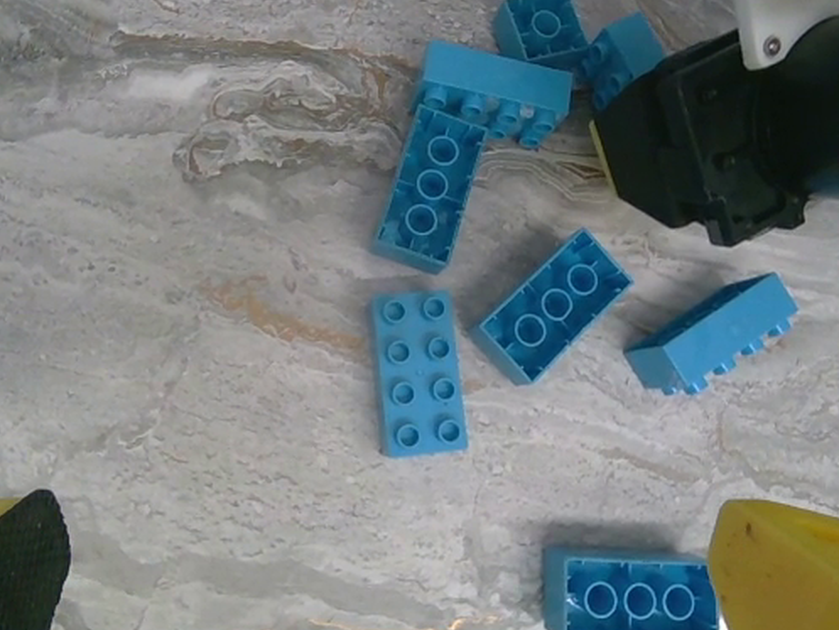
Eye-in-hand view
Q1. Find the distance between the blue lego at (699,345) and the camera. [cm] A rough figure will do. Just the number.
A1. 27

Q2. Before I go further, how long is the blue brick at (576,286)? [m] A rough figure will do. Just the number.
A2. 0.07

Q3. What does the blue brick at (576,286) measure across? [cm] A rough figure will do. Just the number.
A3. 3

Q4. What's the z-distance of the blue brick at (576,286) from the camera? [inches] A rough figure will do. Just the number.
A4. 11

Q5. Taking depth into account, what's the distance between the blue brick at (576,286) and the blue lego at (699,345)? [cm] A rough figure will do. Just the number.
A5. 5

